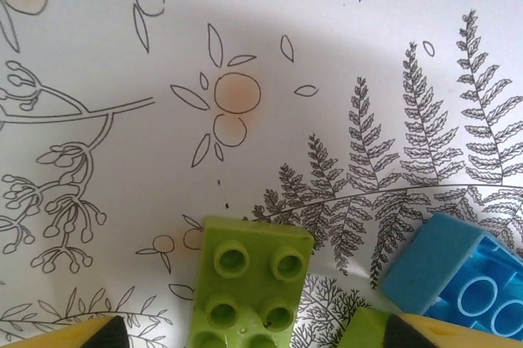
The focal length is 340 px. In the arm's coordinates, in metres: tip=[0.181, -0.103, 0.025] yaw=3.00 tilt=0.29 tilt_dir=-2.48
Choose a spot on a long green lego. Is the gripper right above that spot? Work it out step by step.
Long green lego: at (252, 262)
Going straight down, the gripper lands at: (251, 318)
Gap right in the picture ≈ 0.000 m
Gap up in the picture ≈ 0.018 m
Picture right, in the arm's axes = (cos(yaw), sin(yaw)) = (cos(3.00), sin(3.00)) = (-0.990, 0.141)
Picture up, in the arm's axes = (-sin(yaw), cos(yaw)) = (-0.141, -0.990)
Move = gap right * picture right + gap up * picture up = 0.000 * (-0.990, 0.141) + 0.018 * (-0.141, -0.990) = (-0.003, -0.018) m
Goal = tip + move = (0.181, -0.103) + (-0.003, -0.018) = (0.178, -0.121) m
Length of the move = sqrt((-0.003)^2 + (-0.018)^2) = 0.018 m
Lined up (within 0.02 m)? 0.018 < 0.02, so yes
